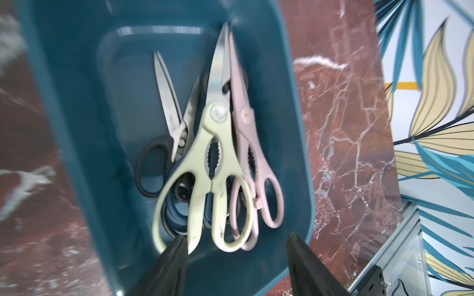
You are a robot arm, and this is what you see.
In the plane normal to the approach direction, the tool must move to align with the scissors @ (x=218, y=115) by 0.017 m to the left and 0.044 m up.
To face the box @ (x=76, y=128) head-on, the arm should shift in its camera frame up.
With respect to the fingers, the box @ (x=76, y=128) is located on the left.
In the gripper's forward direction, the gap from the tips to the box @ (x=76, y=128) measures 0.029 m.
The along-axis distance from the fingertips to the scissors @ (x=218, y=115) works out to 0.083 m.
